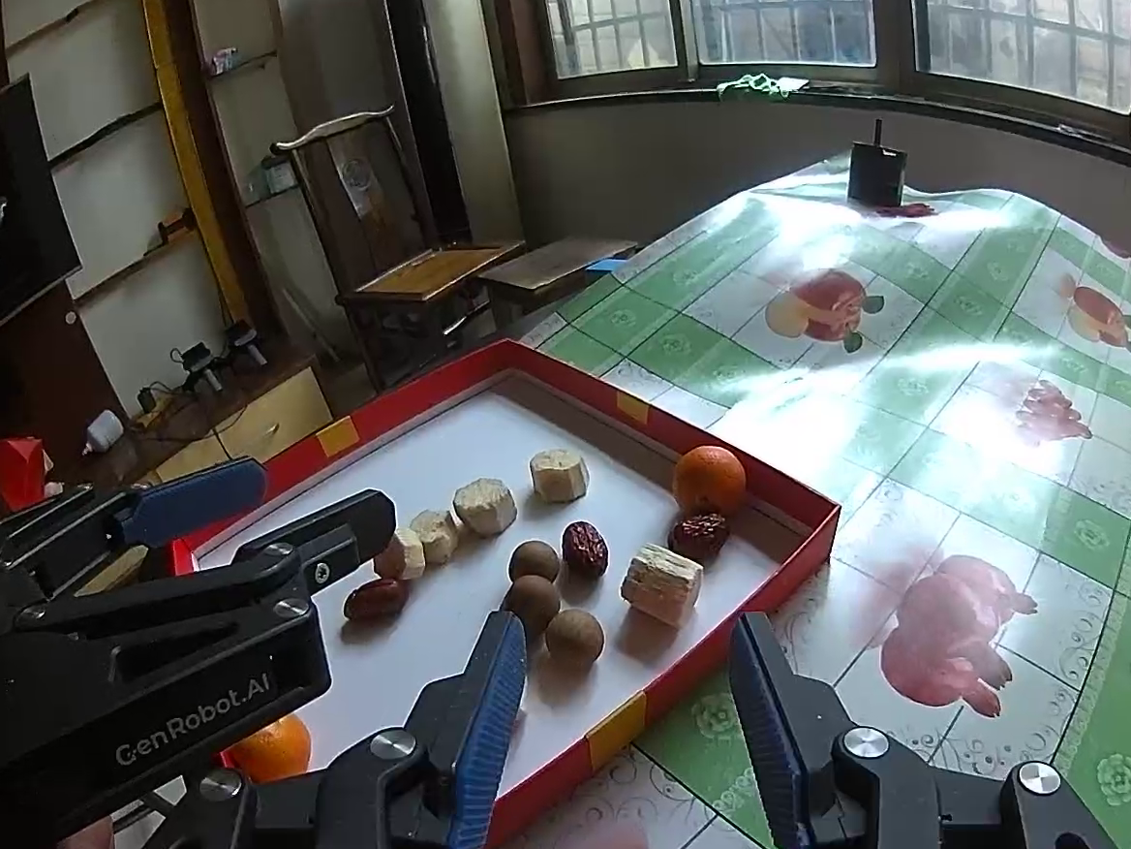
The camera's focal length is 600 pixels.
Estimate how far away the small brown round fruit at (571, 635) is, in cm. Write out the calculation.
Physical size ≈ 2.3 cm
Opposite edges: (545, 631), (604, 641)
Size in the image = √((604 - 545)² + (641 - 631)²) = 60 px
Distance from the camera = focal length × physical size / size in the image = 600 × 2.3 / 60 = 23.0 cm
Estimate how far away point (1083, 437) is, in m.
0.297
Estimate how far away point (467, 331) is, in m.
1.550
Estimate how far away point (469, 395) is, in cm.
39.7
